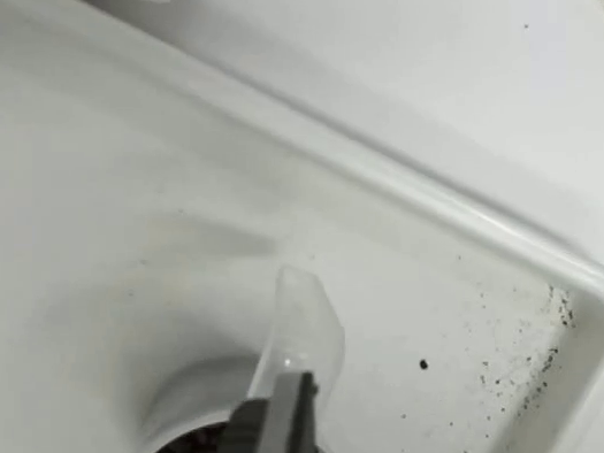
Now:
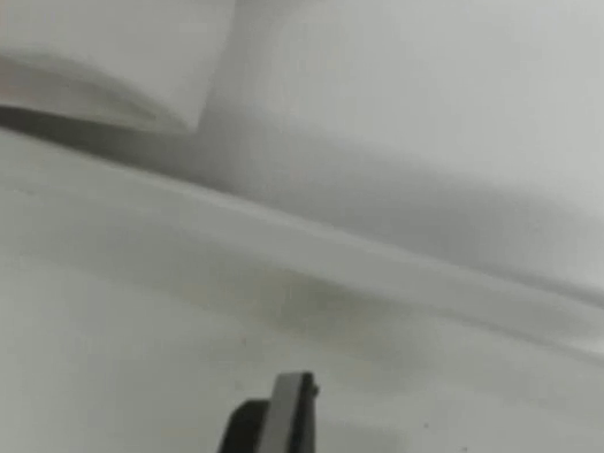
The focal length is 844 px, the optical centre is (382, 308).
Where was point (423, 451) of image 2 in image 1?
[284, 254]
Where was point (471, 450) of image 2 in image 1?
[316, 257]
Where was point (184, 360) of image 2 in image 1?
[124, 165]
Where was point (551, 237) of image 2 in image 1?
[389, 121]
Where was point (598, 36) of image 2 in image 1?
out of view
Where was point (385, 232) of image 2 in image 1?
[279, 98]
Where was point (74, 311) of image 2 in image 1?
[45, 116]
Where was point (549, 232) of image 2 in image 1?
[388, 117]
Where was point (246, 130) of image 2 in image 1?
[190, 7]
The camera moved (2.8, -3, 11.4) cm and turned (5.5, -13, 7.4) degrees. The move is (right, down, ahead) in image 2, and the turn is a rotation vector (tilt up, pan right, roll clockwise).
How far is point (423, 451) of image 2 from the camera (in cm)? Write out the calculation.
Match in image 1: (284, 254)
Lens distortion: small
Corrected for the turn = (284, 254) rotated by (-5.5, 13, -7.4) degrees = (475, 336)
Disparity in y = 336 - 451 = -115 px
Pixels from centre = 336 - 308 = 28 px
Depth = (focal length * move down - pixels from centre * move ahead) / disparity = (844 * (-3) - 28 * 11.4) / (-115) = (-2532 - 319.2) / (-115) = -2851.2 / (-115) = 24.8 cm
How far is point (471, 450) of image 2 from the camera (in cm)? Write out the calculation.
Match in image 1: (316, 257)
Lens distortion: small
Corrected for the turn = (316, 257) rotated by (-5.5, 13, -7.4) degrees = (507, 335)
Disparity in y = 335 - 450 = -115 px
Pixels from centre = 335 - 308 = 27 px
Depth = (focal length * move down - pixels from centre * move ahead) / disparity = (844 * (-3) - 27 * 11.4) / (-115) = (-2532 - 307.8) / (-115) = -2839.8 / (-115) = 24.7 cm
